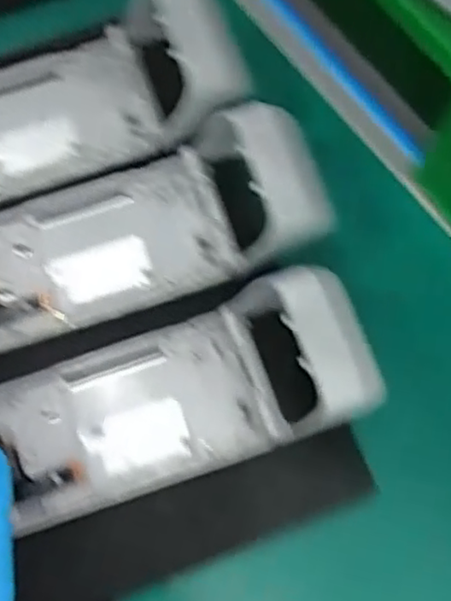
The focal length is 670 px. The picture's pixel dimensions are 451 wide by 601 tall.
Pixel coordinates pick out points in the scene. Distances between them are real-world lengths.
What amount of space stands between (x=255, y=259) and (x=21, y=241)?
14.0 centimetres

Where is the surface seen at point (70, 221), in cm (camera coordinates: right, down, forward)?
(-9.4, -4.7, 41.2)

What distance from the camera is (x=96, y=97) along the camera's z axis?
0.438 m

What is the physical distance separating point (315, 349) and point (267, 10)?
0.261m

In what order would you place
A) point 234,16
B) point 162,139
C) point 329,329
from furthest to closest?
point 234,16, point 162,139, point 329,329

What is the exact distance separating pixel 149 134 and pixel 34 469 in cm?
21.3

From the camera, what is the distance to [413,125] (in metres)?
0.466

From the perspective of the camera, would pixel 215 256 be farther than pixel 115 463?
Yes

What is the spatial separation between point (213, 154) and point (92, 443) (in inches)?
7.24

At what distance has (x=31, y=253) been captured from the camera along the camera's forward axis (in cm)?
40.5

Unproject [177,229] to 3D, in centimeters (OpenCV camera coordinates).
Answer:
(-2.9, -4.2, 41.3)

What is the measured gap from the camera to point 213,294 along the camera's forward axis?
39.4 centimetres

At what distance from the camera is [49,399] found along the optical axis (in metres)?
0.376

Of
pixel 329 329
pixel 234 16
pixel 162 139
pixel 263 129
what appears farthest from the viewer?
pixel 234 16

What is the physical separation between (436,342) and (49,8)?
1.098 feet

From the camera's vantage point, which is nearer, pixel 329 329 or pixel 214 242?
pixel 329 329

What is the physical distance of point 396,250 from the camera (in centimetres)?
42.6

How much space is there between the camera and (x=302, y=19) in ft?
1.599

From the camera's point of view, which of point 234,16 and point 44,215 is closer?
point 44,215

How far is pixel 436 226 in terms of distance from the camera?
435mm

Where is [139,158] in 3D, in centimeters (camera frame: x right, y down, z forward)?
(-5.3, -8.6, 42.7)

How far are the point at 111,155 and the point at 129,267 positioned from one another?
2.94 inches

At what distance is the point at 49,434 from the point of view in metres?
0.369
